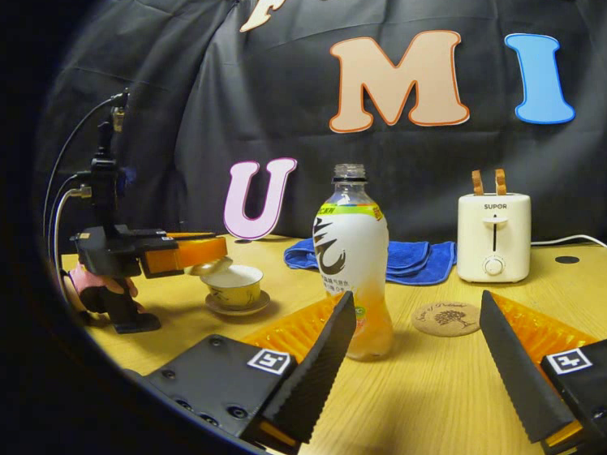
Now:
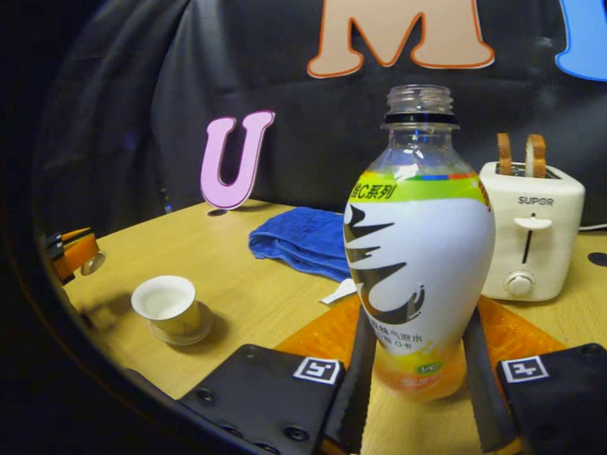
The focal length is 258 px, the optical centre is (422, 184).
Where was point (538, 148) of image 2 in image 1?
[500, 177]
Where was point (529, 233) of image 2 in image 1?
[494, 227]
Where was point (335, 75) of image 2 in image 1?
[352, 130]
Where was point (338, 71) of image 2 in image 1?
[354, 128]
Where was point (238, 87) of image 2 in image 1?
[261, 135]
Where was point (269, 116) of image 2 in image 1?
[292, 163]
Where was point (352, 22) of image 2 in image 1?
[363, 87]
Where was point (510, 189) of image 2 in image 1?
[479, 201]
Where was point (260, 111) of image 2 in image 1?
[283, 158]
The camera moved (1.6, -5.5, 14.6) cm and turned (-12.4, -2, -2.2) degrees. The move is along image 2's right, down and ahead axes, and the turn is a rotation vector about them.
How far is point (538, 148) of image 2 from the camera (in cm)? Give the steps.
Match in image 1: (500, 177)
Lens distortion: too large to triangulate
Depth ≈ 29.2 cm
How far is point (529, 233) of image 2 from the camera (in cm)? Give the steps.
Match in image 1: (494, 227)
Lens distortion: too large to triangulate
Depth ≈ 23.4 cm
